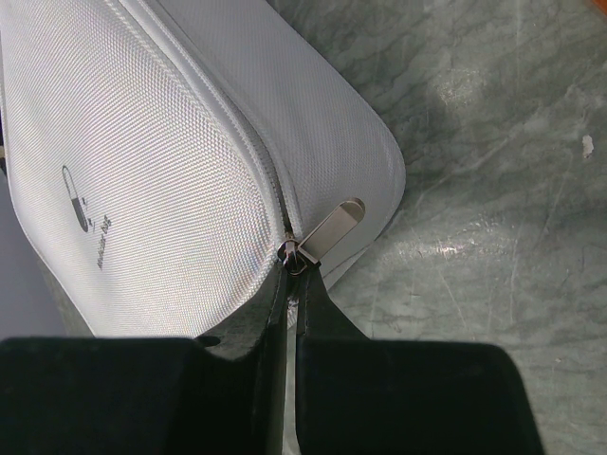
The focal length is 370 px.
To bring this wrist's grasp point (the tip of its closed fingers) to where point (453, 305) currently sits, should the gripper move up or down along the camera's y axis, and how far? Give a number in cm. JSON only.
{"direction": "down", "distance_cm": 2.3}

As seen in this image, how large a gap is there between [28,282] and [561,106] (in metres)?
0.868

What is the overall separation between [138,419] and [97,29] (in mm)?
160

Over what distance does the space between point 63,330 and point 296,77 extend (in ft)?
2.664

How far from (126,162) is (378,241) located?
13.3cm

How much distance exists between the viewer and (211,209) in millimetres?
141

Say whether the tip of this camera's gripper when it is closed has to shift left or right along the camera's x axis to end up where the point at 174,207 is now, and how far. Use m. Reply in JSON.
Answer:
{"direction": "left", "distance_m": 0.051}

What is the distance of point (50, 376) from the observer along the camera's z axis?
0.032 meters

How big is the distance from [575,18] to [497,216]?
79mm

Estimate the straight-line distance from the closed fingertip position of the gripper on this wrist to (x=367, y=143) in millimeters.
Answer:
63

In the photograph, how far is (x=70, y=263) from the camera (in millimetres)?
246

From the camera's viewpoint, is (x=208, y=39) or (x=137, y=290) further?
(x=137, y=290)

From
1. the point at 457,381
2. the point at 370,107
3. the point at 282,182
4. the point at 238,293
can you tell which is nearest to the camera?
the point at 457,381

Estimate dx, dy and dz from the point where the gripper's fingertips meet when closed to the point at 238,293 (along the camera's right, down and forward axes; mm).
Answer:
(-24, 9, 4)

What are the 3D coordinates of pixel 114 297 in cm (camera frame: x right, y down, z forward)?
(-11.8, 4.3, 22.1)

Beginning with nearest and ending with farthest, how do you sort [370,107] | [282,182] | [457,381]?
1. [457,381]
2. [282,182]
3. [370,107]

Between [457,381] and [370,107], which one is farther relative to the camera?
[370,107]

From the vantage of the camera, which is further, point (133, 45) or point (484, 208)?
point (484, 208)

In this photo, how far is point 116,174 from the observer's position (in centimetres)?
17.0

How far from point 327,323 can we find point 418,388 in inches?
2.18

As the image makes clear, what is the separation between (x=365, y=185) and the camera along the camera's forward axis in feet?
0.517

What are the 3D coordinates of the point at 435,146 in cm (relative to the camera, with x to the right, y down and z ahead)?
(5.9, -3.7, 17.5)

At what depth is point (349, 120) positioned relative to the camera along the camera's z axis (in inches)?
6.29

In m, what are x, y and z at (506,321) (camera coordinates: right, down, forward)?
(0.095, 0.047, 0.180)

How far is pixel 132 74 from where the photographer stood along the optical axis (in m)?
0.140

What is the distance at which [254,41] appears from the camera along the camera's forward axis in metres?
0.153

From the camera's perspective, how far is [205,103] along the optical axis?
125 mm
